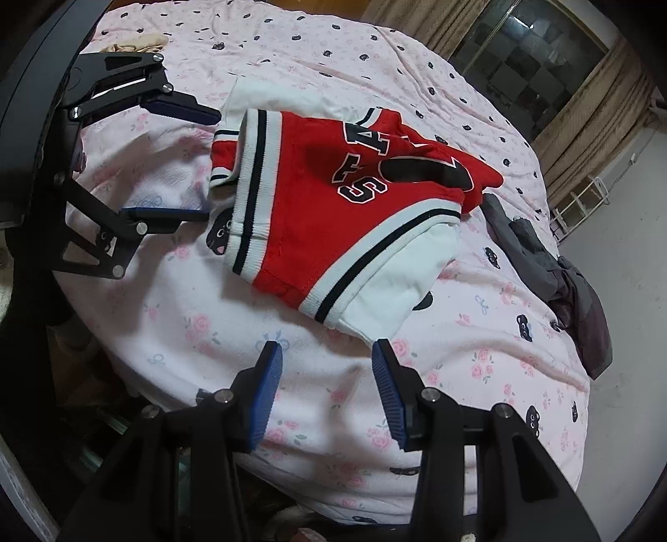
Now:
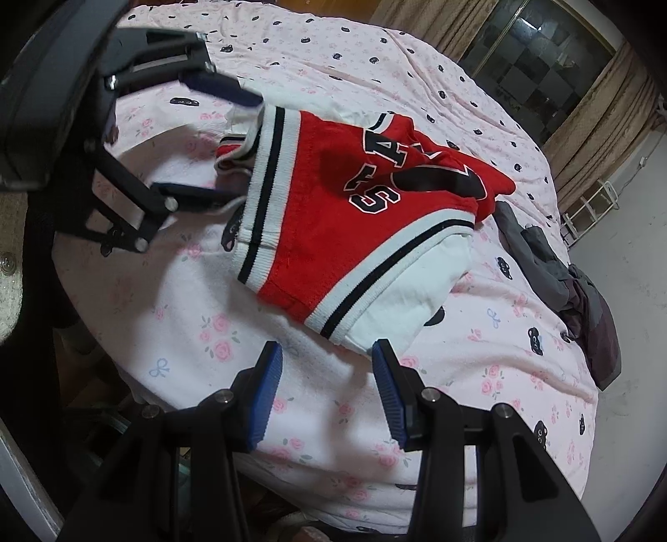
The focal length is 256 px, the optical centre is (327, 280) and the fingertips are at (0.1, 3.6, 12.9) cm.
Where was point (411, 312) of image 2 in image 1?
[401, 296]
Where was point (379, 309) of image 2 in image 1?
[370, 293]
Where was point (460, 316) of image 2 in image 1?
[448, 301]
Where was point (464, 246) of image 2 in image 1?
[451, 235]
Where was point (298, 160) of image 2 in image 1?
[283, 155]
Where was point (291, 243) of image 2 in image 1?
[281, 232]
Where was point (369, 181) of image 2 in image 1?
[355, 171]
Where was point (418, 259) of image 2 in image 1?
[406, 245]
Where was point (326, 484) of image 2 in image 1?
[321, 470]
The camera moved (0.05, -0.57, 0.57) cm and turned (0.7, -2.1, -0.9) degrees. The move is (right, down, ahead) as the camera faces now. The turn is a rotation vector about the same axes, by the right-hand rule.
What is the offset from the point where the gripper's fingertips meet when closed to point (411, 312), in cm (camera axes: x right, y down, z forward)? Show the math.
In image 1: (401, 296)
Lens distortion: too large to triangulate
Depth by eye ≈ 13.9 cm
Right of the camera ≈ 4.8 cm
Down from the camera ≈ 1.8 cm
Offset = (right, down, depth) - fingertips = (4.8, 1.8, 13.9) - (0.1, 3.6, 12.9) = (4.7, -1.8, 1.0) cm
Between the fingers? maybe
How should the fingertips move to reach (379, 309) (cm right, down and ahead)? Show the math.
In image 1: (370, 293)
Lens distortion: too large to triangulate
Depth by eye ≈ 12.9 cm
Right of the camera = (x - centre x) × depth / focal length = (379 - 327) × 12.9 / 256 = 2.6 cm
Down from the camera = (y - centre y) × depth / focal length = (309 - 280) × 12.9 / 256 = 1.5 cm
Offset = (right, down, depth) - fingertips = (2.6, 1.5, 12.9) - (0.1, 3.6, 12.9) = (2.5, -2.1, 0.0) cm
Between the fingers? no
